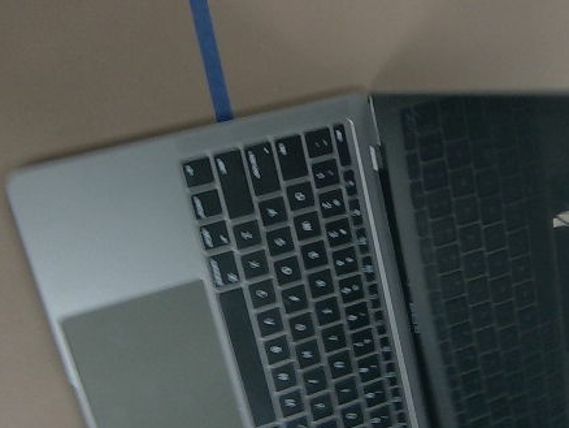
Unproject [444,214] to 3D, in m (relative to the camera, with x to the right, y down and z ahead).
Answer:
(0.085, 0.000, 0.316)

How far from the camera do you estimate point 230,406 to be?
1.272ft

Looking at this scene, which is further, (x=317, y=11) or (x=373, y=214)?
(x=373, y=214)

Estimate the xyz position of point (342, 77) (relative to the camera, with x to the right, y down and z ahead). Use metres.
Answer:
(0.036, -0.084, 0.368)

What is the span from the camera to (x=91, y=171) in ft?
1.131

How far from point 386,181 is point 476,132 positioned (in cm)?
11.5

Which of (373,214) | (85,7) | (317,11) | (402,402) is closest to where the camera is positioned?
(85,7)

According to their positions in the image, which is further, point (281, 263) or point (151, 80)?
point (281, 263)

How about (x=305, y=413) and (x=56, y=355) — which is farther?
(x=305, y=413)

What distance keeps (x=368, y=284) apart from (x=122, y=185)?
164 mm

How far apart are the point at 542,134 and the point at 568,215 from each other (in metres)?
0.033

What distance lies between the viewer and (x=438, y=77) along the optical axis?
379mm

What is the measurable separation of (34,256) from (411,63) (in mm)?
252

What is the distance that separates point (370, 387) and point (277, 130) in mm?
181

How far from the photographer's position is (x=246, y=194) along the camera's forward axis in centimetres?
36.3

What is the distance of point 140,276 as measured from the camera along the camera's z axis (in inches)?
14.24

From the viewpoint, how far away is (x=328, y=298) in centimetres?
38.5

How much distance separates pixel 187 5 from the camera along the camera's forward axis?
13.53 inches

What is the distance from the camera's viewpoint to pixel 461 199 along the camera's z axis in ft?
0.964

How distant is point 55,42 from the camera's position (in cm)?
33.6

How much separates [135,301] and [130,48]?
0.481 ft

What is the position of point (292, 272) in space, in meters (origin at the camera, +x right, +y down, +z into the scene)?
(0.005, 0.036, 0.377)

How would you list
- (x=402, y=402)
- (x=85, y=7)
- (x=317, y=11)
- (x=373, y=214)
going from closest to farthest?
1. (x=85, y=7)
2. (x=317, y=11)
3. (x=373, y=214)
4. (x=402, y=402)
